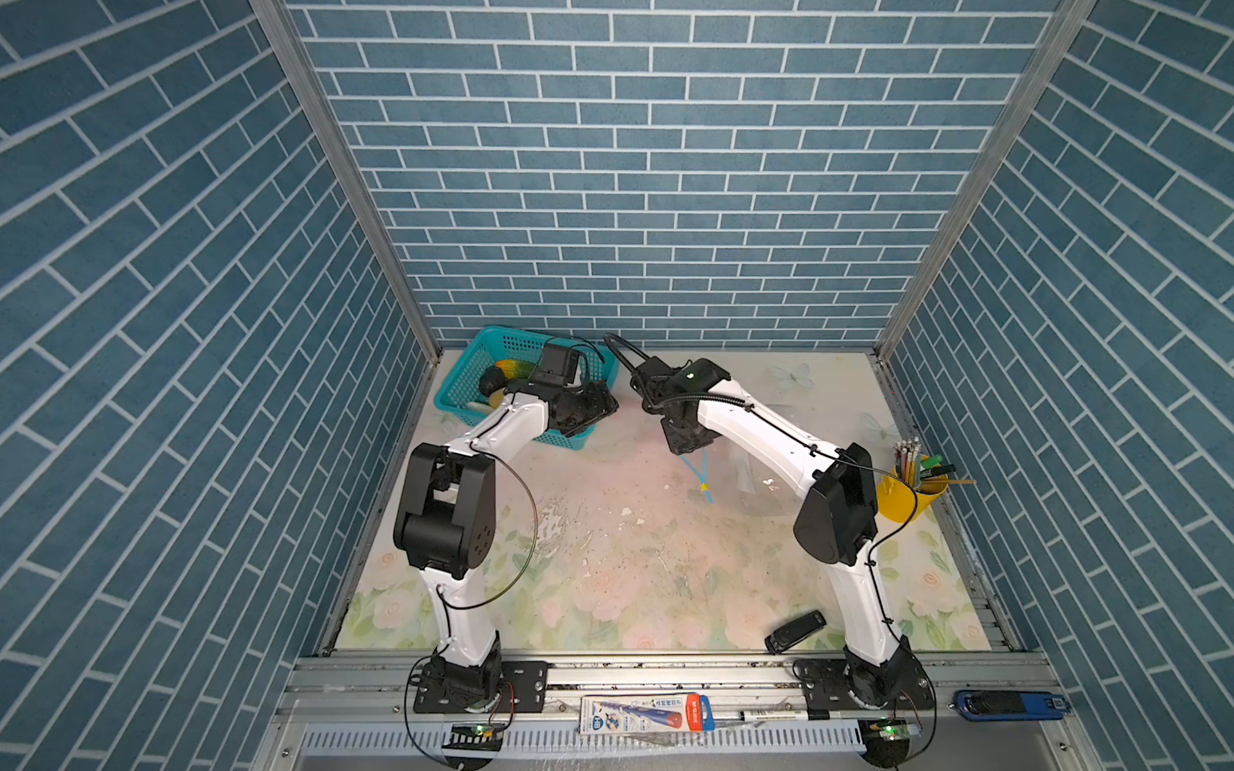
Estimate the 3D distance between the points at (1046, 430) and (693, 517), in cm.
61.5
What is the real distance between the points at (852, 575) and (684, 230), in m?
0.728
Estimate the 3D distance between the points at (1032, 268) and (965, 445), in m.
0.360
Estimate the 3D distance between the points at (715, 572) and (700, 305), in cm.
61.6
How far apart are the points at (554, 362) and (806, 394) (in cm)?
67.5
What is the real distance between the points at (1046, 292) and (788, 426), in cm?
55.6
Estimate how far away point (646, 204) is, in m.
0.962
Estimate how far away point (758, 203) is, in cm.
95.7
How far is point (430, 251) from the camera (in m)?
1.043
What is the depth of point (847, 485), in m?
0.586
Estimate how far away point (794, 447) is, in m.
0.569
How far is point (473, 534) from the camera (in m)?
0.507
